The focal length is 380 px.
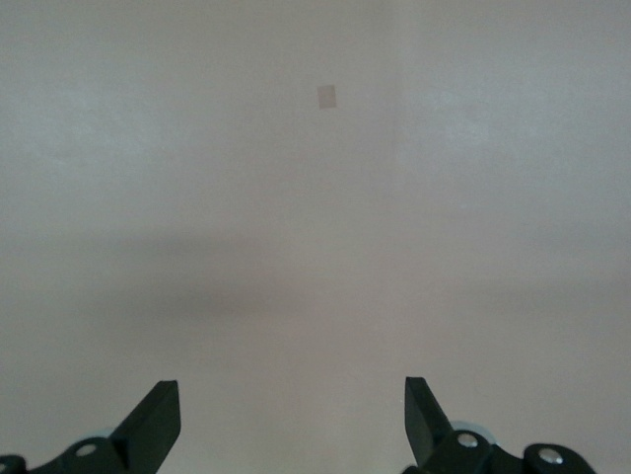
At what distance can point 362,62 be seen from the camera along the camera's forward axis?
0.511 meters

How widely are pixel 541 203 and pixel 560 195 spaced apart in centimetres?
2.8

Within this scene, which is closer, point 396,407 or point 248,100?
point 248,100

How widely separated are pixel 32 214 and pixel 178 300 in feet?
0.811

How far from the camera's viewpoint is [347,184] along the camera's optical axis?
542mm

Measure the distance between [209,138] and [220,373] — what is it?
35.8 centimetres

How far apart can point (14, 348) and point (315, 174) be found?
1.793 feet

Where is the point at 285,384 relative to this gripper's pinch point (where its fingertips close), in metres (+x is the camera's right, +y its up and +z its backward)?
(-0.042, -0.164, -0.438)

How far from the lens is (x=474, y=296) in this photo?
0.569 metres

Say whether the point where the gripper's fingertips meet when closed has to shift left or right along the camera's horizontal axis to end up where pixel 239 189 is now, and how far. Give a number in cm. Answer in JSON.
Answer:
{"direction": "left", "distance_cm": 10.3}

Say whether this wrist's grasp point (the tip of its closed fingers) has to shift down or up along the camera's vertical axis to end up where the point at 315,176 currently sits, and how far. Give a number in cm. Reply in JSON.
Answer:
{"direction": "up", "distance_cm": 15.4}

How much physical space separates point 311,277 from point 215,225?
15.9 cm

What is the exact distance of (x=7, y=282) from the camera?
1.895 ft

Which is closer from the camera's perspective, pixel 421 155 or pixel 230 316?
pixel 421 155

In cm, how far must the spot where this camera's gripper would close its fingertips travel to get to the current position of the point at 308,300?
41.2

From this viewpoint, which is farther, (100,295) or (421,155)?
(100,295)

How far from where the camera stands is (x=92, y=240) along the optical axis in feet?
1.849

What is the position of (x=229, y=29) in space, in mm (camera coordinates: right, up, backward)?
(-119, 283, -506)

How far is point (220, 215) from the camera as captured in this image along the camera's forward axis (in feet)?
1.817

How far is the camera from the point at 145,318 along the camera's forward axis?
58.5 centimetres

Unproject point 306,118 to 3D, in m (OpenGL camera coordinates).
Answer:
(-0.017, 0.168, -0.526)

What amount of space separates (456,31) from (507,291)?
0.372 meters

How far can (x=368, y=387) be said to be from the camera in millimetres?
600

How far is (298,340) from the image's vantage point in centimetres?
58.8

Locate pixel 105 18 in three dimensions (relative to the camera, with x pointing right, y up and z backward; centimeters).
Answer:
(-28.5, 29.8, -50.6)
